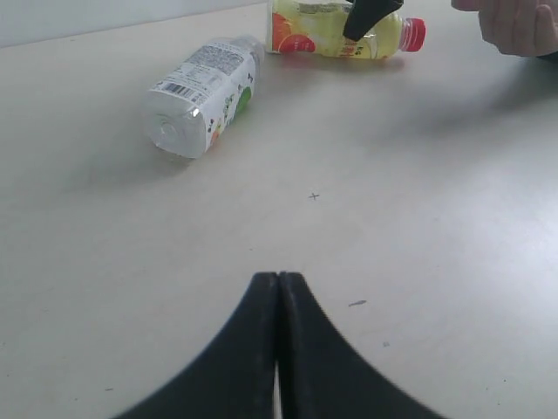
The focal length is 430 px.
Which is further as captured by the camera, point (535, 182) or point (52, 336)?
point (535, 182)

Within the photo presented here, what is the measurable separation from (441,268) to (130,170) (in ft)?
0.89

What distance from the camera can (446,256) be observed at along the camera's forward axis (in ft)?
1.10

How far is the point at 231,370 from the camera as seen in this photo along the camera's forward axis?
7.1 centimetres

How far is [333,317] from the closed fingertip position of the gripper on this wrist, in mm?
183

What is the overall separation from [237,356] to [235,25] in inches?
23.59

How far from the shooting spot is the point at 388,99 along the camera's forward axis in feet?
1.63

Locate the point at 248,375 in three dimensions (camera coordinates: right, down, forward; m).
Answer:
(-0.005, 0.030, 0.069)

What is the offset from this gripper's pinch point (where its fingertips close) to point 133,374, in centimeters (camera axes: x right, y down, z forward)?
(-8.6, 7.6, 13.6)

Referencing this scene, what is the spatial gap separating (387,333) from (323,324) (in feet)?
0.71

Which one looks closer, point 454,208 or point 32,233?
point 32,233

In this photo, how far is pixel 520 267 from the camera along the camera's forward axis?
33.4 centimetres

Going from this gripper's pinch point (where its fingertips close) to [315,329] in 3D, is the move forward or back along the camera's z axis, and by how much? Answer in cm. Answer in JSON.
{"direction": "back", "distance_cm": 3.4}

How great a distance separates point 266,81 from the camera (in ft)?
1.66

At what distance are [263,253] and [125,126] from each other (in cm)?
20.5

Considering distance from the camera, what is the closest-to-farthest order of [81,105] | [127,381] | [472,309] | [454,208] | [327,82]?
1. [127,381]
2. [472,309]
3. [454,208]
4. [81,105]
5. [327,82]

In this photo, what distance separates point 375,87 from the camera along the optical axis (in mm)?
516

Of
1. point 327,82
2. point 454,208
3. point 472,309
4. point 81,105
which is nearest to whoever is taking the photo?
point 472,309

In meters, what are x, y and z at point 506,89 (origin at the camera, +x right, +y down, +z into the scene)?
(0.282, -0.124, 0.534)

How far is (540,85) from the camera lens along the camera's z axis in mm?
549

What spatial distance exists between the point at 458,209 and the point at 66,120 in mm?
376

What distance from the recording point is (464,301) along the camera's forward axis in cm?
30.8

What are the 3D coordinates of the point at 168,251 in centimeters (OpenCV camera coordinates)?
(-8.1, 4.6, 32.0)

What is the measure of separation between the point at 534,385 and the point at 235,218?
23.1 centimetres

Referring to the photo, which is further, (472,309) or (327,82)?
(327,82)

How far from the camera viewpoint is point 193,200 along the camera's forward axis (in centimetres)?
35.9

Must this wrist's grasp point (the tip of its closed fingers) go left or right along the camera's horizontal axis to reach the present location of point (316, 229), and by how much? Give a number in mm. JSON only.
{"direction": "right", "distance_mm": 30}
